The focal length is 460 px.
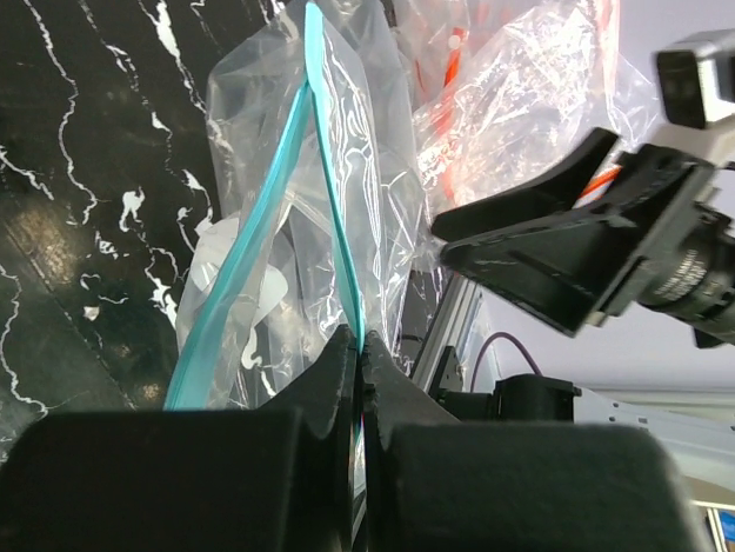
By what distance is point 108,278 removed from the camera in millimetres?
203

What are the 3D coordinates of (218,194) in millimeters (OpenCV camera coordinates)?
(-87, -47, 268)

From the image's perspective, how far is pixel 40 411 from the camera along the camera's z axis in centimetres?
17.4

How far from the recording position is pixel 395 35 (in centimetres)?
53.5

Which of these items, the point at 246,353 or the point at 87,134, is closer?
the point at 87,134

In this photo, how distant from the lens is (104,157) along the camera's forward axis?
20.6 centimetres

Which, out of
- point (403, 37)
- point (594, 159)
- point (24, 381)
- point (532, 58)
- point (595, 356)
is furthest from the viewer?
point (595, 356)

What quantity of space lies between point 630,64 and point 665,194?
0.427 metres

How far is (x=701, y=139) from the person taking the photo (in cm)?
23.4

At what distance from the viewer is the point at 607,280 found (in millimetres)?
229

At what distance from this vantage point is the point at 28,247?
17.6 centimetres

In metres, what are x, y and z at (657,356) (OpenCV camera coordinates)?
(0.462, 0.127, 0.723)

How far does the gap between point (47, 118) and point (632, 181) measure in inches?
10.39

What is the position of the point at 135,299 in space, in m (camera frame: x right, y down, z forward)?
(-0.109, 0.011, 0.215)

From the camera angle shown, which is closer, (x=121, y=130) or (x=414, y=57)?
(x=121, y=130)

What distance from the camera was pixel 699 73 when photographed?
0.738 ft

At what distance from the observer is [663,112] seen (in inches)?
10.19

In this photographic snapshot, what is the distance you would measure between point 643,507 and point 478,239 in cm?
21.4

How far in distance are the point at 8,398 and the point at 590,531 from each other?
201 millimetres

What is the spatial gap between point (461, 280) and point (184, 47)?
0.528 m

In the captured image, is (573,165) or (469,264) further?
(573,165)

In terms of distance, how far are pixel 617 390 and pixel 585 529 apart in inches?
34.11

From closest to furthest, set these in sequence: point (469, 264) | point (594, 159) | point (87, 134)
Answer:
point (87, 134) → point (469, 264) → point (594, 159)
